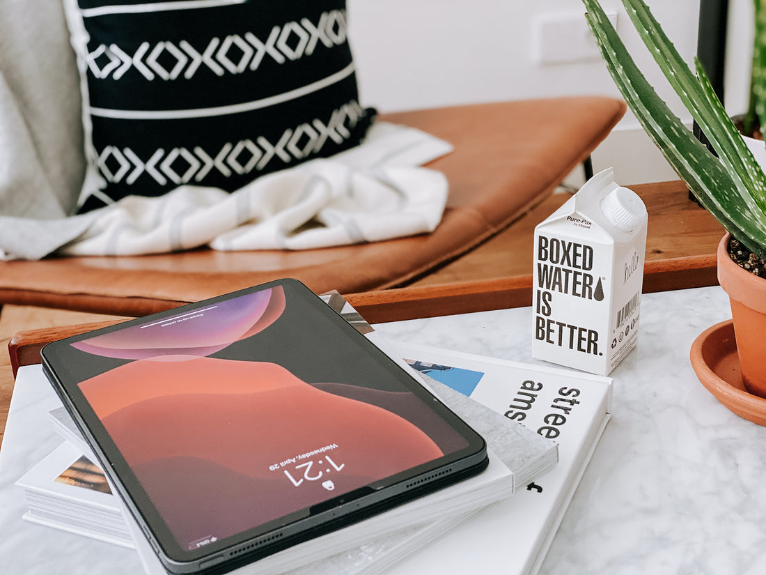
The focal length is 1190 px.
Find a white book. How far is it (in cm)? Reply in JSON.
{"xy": [74, 497], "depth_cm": 77.8}
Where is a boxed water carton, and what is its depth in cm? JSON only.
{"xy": [590, 277], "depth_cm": 87.9}
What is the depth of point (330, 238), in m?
1.45
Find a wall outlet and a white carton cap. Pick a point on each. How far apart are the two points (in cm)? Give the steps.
Wall outlet: pixel (565, 38), depth ~ 186.8 cm
White carton cap: pixel (622, 209), depth ~ 85.7 cm
Offset across the image ~ 35.4 cm
Depth offset = 186.8 - 85.7 = 101.1 cm
Straight-line distance = sqrt(offset across the image**2 + depth offset**2) = sqrt(35.4**2 + 101.1**2) = 107.1 cm
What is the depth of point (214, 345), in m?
0.86
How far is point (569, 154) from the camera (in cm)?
165.6
